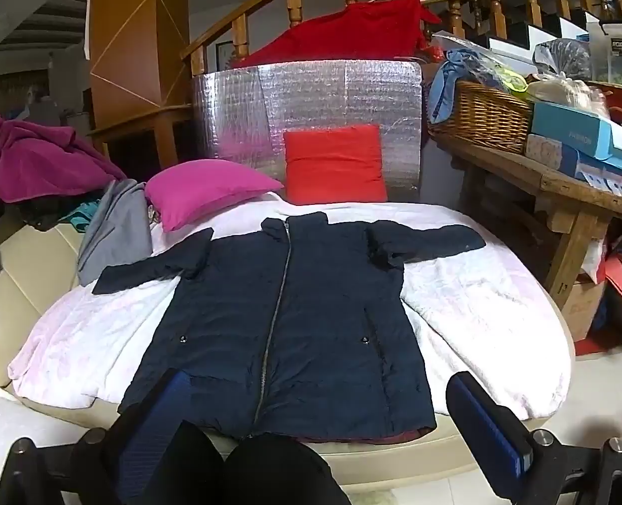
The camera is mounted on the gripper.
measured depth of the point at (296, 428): 0.328 m
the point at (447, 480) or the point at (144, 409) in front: the point at (144, 409)
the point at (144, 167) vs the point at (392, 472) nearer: the point at (392, 472)
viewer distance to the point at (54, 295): 0.629 m
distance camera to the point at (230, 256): 0.740 m
